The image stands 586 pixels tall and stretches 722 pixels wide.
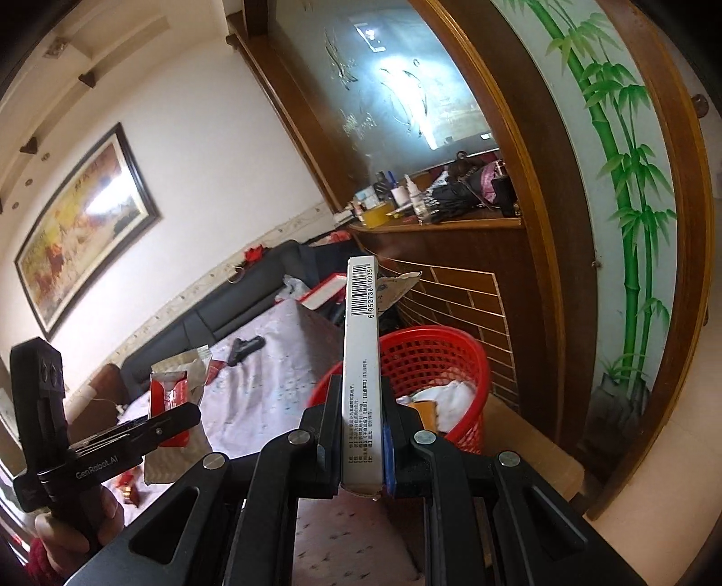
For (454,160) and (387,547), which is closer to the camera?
(387,547)

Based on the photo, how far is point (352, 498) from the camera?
0.741ft

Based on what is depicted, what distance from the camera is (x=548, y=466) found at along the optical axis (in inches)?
9.75

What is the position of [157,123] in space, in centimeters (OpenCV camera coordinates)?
(-153.2, -145.3, 133.9)

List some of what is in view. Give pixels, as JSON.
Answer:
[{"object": "orange carton", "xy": [427, 412]}]

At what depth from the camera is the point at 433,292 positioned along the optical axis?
0.744 m

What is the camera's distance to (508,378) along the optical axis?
0.633 m

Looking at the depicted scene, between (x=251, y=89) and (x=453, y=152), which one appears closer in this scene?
(x=453, y=152)

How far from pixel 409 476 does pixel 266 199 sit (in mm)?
1999

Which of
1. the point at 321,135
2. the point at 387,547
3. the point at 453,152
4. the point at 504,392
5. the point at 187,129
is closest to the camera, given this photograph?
the point at 387,547

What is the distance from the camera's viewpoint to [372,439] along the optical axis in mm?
83

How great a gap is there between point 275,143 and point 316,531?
2.097 m

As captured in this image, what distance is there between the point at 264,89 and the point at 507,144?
1.646m

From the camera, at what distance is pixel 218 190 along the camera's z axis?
1.653 m

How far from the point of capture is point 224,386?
1.886 feet

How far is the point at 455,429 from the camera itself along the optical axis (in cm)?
19.3

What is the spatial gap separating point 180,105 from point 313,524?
2.502 m

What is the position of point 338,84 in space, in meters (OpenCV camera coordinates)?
(-0.068, -0.873, 0.800)
